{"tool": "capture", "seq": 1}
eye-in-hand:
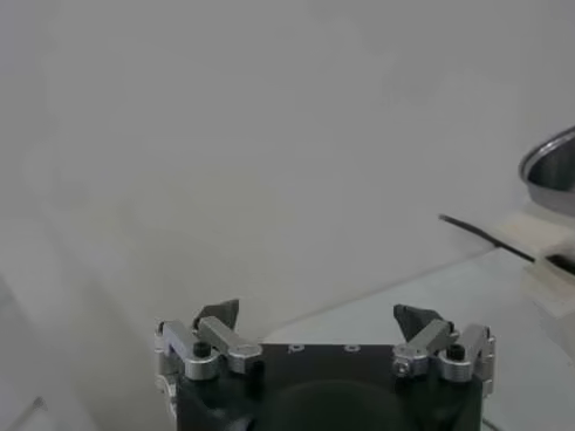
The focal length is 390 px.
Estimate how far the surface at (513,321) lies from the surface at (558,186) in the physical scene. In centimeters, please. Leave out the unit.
20.2

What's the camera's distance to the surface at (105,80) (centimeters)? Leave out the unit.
62.7

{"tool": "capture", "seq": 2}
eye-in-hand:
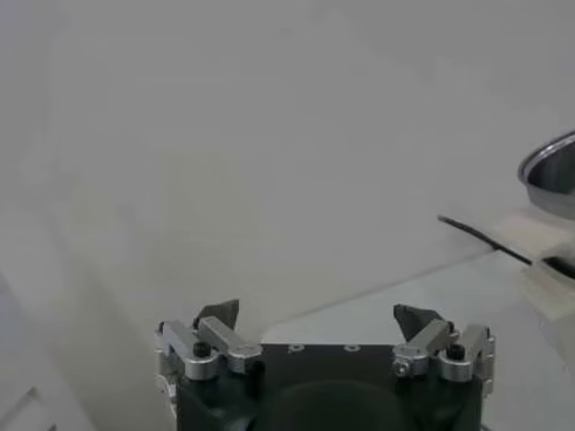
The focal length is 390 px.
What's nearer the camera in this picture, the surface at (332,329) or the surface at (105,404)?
surface at (332,329)

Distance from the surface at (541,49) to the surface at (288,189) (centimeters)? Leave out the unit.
45.6

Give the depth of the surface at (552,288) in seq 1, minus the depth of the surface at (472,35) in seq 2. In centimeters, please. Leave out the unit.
-25.9

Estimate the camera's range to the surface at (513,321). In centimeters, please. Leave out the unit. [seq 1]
50.3

